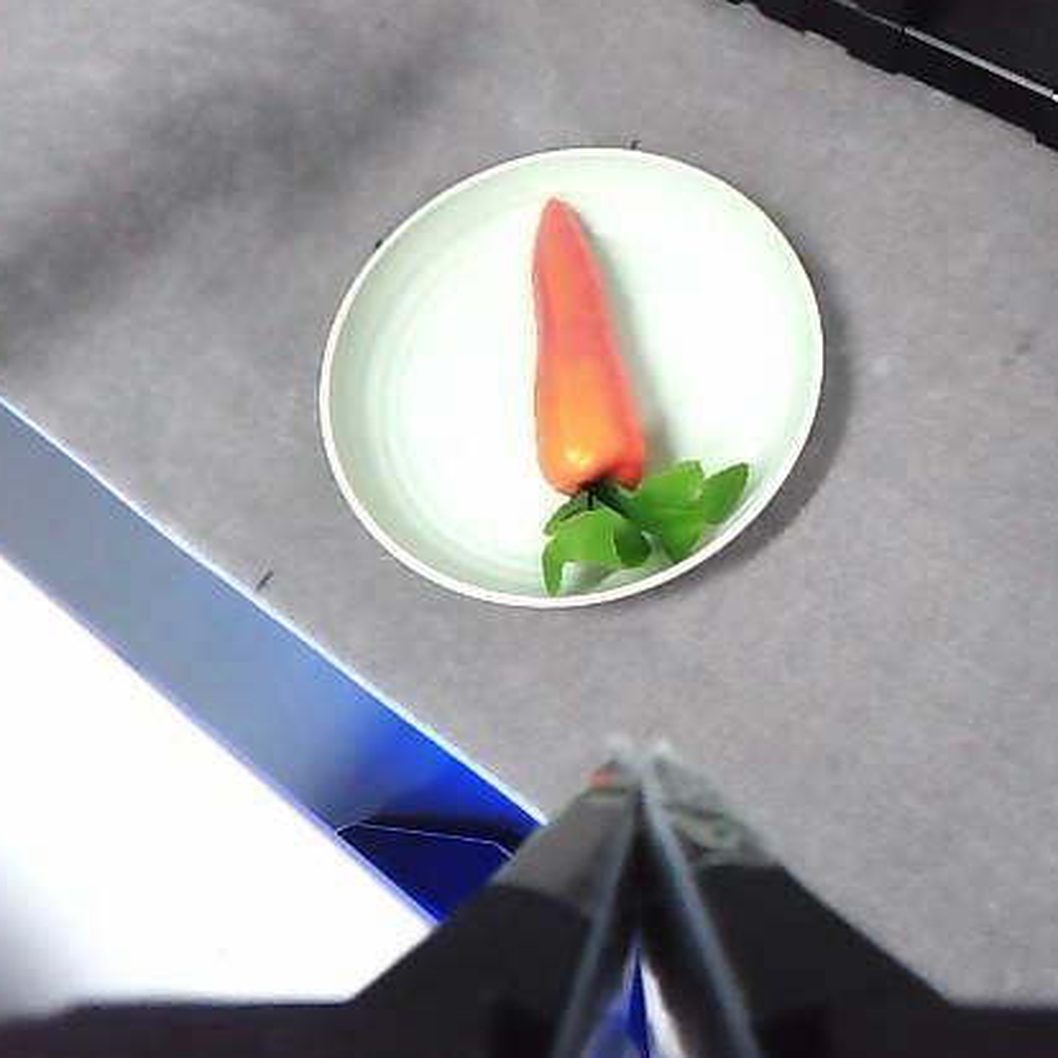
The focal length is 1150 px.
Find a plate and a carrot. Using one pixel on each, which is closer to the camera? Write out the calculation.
Plate: at (430, 348), depth ≈ 48.5 cm
Carrot: at (589, 433), depth ≈ 42.0 cm
Compare the depths: 42.0 < 48.5
Answer: carrot
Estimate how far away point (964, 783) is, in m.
0.401
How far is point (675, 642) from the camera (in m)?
0.433
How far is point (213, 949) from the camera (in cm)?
41.1
